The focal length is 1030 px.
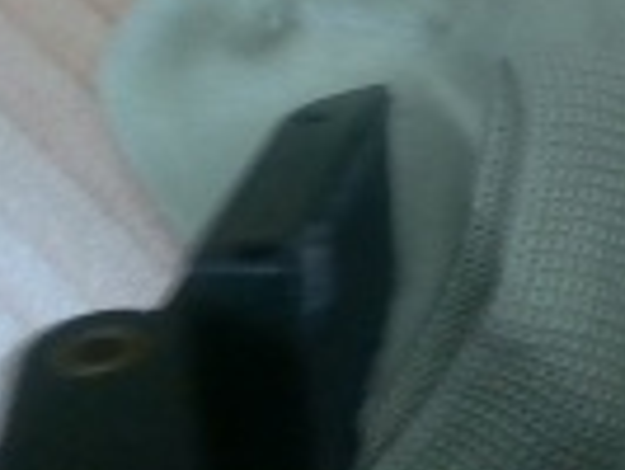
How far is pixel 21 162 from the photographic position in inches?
4.69

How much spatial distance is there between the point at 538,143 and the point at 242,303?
2.8 cm

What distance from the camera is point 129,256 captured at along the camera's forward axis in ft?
0.376

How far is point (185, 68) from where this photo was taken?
0.309 ft

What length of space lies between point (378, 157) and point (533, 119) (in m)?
0.014

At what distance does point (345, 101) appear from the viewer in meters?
0.090

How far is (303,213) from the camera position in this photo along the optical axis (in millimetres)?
74

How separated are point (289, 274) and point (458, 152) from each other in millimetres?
26

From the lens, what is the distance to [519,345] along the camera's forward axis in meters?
0.081

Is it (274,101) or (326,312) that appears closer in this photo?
(326,312)

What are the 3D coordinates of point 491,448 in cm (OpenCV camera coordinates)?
(1.5, 1.7, 8.3)

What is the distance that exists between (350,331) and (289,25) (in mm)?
30

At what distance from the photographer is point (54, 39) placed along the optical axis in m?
0.120

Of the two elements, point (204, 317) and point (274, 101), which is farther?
point (274, 101)

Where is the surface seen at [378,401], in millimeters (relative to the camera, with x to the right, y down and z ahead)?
(6, 14, 89)

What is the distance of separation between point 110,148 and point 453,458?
0.054m

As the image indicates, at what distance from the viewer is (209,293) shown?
7.0 cm

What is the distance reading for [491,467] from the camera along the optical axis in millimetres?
84

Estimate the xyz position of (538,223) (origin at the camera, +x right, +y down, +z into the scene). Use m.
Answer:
(0.018, -0.001, 0.081)
